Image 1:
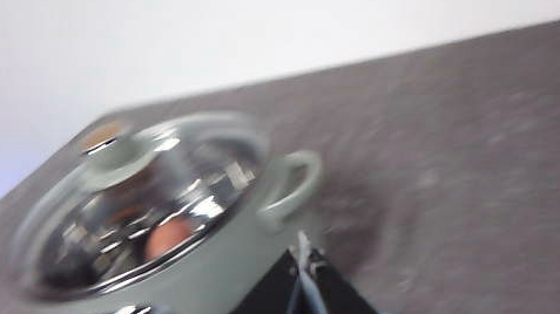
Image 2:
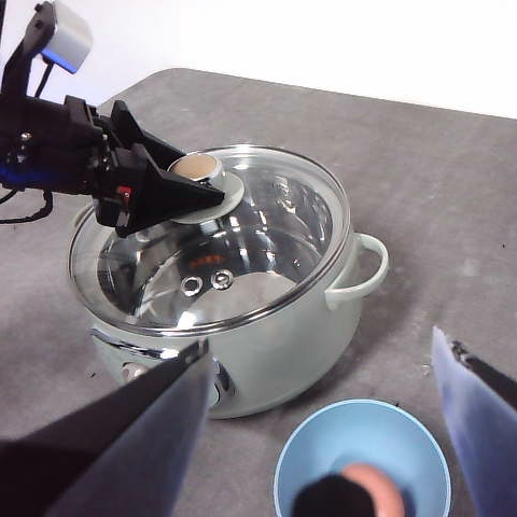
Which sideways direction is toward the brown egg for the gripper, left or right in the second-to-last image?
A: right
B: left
B: left
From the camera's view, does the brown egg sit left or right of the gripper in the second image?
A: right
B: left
A: right
